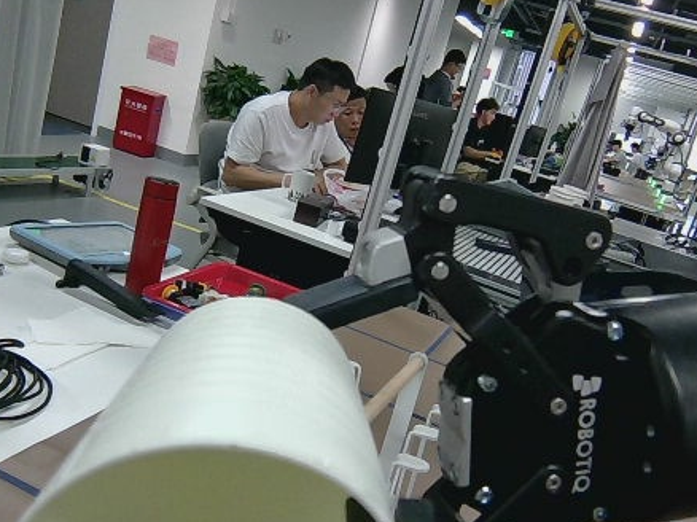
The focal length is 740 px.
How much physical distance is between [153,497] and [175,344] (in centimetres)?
3.6

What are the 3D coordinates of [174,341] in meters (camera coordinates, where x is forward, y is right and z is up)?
(0.178, -0.042, -0.019)

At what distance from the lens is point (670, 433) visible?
217mm

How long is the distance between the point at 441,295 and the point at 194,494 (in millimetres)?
87

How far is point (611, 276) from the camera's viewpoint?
270 millimetres

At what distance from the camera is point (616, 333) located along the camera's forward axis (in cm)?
23.2

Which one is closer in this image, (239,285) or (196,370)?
(196,370)

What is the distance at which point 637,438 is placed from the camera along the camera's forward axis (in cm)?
22.8

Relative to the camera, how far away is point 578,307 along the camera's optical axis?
0.760 feet

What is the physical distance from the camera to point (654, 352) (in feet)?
0.736

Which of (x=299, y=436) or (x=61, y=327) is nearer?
(x=299, y=436)

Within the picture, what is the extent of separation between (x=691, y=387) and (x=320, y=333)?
0.114m

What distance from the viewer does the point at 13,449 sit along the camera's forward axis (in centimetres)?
84.3

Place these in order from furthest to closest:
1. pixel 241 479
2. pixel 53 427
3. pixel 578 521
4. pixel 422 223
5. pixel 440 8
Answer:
pixel 440 8 > pixel 53 427 > pixel 578 521 > pixel 422 223 > pixel 241 479

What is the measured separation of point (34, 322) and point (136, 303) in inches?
6.80

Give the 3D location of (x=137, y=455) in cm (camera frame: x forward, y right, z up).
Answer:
(12.0, -3.5, -3.2)

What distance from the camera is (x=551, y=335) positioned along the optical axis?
9.00 inches

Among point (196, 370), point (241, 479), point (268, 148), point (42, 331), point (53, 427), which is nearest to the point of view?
point (196, 370)

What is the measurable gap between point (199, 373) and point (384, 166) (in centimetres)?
132.6

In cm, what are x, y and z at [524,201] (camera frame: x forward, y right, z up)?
(21.7, 5.1, 1.7)

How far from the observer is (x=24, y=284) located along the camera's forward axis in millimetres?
1291

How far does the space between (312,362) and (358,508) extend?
0.115 feet

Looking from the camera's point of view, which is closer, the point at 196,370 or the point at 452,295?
the point at 196,370
